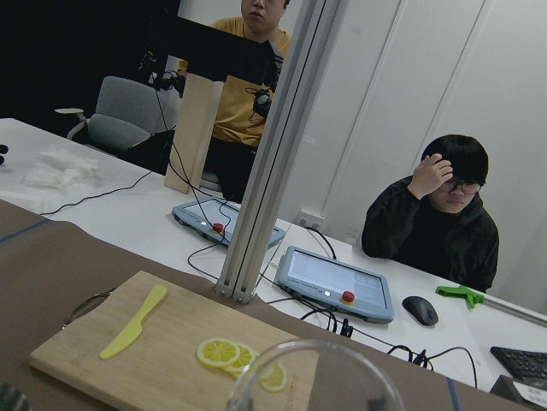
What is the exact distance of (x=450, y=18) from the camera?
217.8cm

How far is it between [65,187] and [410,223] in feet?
3.469

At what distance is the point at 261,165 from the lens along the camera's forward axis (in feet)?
2.012

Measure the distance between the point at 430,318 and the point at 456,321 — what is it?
0.121 m

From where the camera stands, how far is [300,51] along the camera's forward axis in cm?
55.6

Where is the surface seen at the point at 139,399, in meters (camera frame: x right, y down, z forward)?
(-0.155, 0.224, 0.453)

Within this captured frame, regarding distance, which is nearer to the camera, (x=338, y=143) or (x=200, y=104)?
(x=200, y=104)

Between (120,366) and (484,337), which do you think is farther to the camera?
(484,337)

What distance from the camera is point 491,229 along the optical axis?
140.5 cm

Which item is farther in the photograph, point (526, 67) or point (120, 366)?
point (526, 67)

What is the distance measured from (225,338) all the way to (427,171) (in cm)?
87.6

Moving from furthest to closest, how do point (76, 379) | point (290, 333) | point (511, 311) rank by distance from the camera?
point (511, 311), point (290, 333), point (76, 379)

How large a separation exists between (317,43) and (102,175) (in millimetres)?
981

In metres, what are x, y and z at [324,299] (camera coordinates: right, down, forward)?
(0.118, 0.226, 0.940)

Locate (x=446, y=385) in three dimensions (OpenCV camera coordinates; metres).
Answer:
(0.289, 0.304, 0.662)

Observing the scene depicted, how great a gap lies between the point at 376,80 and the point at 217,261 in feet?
5.733

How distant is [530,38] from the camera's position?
2.141m

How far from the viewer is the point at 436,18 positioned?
7.182 feet

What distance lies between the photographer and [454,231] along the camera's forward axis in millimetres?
1397

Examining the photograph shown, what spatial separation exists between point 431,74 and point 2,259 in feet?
7.475

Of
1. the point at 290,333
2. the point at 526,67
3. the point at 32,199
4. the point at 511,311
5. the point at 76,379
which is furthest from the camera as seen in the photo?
the point at 526,67

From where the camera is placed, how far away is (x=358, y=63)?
2.324 m

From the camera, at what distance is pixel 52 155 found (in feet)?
4.147
